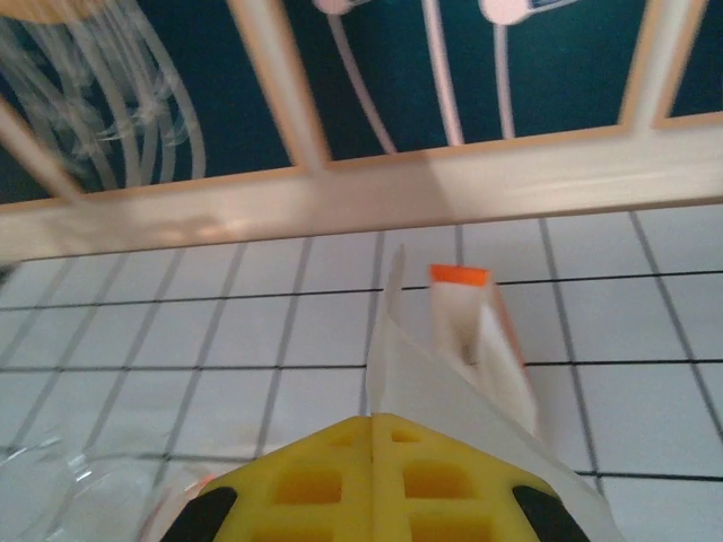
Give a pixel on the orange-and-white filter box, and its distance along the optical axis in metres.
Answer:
(488, 328), 0.333 metres

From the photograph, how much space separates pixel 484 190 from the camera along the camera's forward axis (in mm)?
529

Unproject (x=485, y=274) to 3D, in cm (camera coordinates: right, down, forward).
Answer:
(9.6, -0.1, 34.6)

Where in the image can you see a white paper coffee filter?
(451, 366)

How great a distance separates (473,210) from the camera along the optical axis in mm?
555

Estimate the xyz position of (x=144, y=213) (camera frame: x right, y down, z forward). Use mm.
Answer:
(-301, -86, 615)

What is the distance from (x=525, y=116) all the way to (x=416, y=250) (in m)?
0.192

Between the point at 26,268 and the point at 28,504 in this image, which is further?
the point at 26,268

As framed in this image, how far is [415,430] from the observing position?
8.1 centimetres

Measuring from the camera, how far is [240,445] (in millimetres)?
441

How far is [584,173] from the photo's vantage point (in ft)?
1.633

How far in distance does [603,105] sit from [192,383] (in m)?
0.522

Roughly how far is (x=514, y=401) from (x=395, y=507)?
0.312 metres

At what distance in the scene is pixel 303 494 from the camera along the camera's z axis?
0.071m

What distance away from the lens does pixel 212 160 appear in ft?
1.754

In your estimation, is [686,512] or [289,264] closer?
[686,512]

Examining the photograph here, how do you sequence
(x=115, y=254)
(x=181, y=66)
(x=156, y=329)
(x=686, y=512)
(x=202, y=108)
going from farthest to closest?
(x=115, y=254) → (x=156, y=329) → (x=202, y=108) → (x=181, y=66) → (x=686, y=512)

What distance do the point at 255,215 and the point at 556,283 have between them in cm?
38.0

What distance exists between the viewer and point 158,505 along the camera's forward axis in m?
0.419
